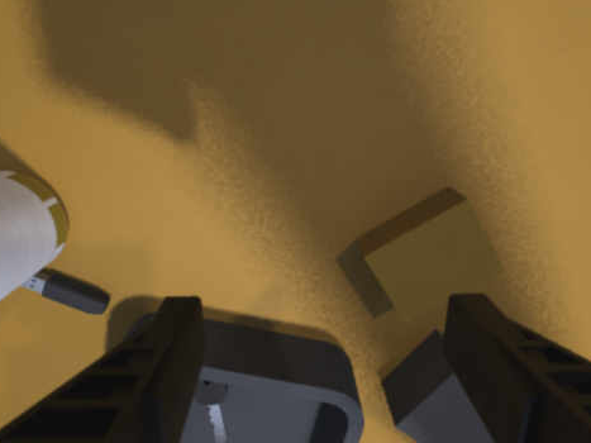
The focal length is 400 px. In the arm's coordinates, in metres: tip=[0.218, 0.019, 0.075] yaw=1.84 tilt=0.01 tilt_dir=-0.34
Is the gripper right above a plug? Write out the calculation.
Plug: at (68, 293)
Where the gripper would land: (305, 203)
Offset right in the image ≈ -0.124 m
Offset up in the image ≈ -0.045 m
Image right, in the arm's axes = (cos(yaw), sin(yaw)) = (cos(1.84), sin(1.84)) = (-0.266, 0.964)
Image up, in the arm's axes = (-sin(yaw), cos(yaw)) = (-0.964, -0.266)
Move = offset right × image right + offset up × image up = -0.124 × (-0.266, 0.964) + (-0.045) × (-0.964, -0.266) = (0.076, -0.108) m
Target = tip + move = (0.218, 0.019) + (0.076, -0.108) = (0.294, -0.089) m
Distance to move = √(0.076² + (-0.108)²) = 0.132 m
Lined up (within 0.02 m)? 0.132 ≥ 0.02, so no
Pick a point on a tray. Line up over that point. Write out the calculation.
Tray: at (276, 374)
Where the gripper would land: (305, 203)
Offset right in the image ≈ -0.016 m
Offset up in the image ≈ -0.077 m
Image right, in the arm's axes = (cos(yaw), sin(yaw)) = (cos(1.84), sin(1.84)) = (-0.266, 0.964)
Image up, in the arm's axes = (-sin(yaw), cos(yaw)) = (-0.964, -0.266)
Move = offset right × image right + offset up × image up = -0.016 × (-0.266, 0.964) + (-0.077) × (-0.964, -0.266) = (0.078, 0.005) m
Target = tip + move = (0.218, 0.019) + (0.078, 0.005) = (0.296, 0.024) m
Distance to move = √(0.078² + 0.005²) = 0.078 m
Lined up before the move (within 0.02 m)? 0.078 ≥ 0.02, so no
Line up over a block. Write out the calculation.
Block: at (430, 253)
Where the gripper would land: (305, 203)
Offset right in the image ≈ 0.057 m
Offset up in the image ≈ -0.018 m
Image right, in the arm's axes = (cos(yaw), sin(yaw)) = (cos(1.84), sin(1.84)) = (-0.266, 0.964)
Image up, in the arm's axes = (-sin(yaw), cos(yaw)) = (-0.964, -0.266)
Move = offset right × image right + offset up × image up = 0.057 × (-0.266, 0.964) + (-0.018) × (-0.964, -0.266) = (0.002, 0.060) m
Target = tip + move = (0.218, 0.019) + (0.002, 0.060) = (0.220, 0.079) m
Distance to move = √(0.002² + 0.060²) = 0.060 m
Lined up before the move (within 0.02 m)? 0.060 ≥ 0.02, so no
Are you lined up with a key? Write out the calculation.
Key: at (213, 400)
Where the gripper would land: (305, 203)
Offset right in the image ≈ -0.055 m
Offset up in the image ≈ -0.120 m
Image right, in the arm's axes = (cos(yaw), sin(yaw)) = (cos(1.84), sin(1.84)) = (-0.266, 0.964)
Image up, in the arm's axes = (-sin(yaw), cos(yaw)) = (-0.964, -0.266)
Move = offset right × image right + offset up × image up = -0.055 × (-0.266, 0.964) + (-0.120) × (-0.964, -0.266) = (0.130, -0.021) m
Target = tip + move = (0.218, 0.019) + (0.130, -0.021) = (0.348, -0.002) m
Distance to move = √(0.130² + (-0.021)²) = 0.132 m
Lined up (within 0.02 m)? 0.132 ≥ 0.02, so no
